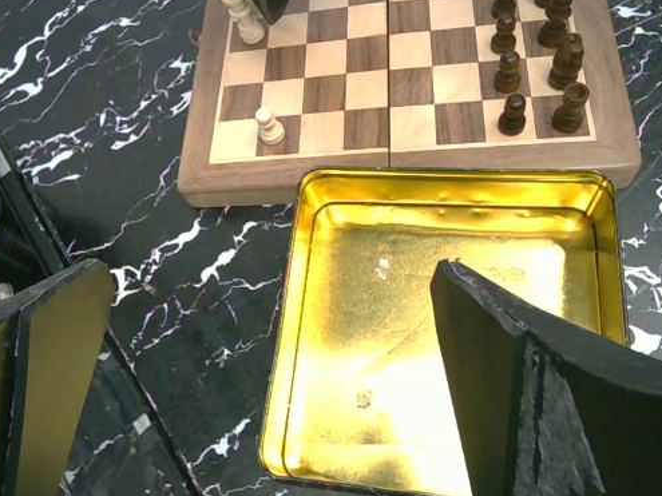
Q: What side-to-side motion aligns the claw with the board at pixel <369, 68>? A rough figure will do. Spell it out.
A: Six centimetres right.
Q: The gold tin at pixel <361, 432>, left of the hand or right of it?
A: Right.
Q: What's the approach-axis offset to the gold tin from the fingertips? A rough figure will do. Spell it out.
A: Three centimetres.
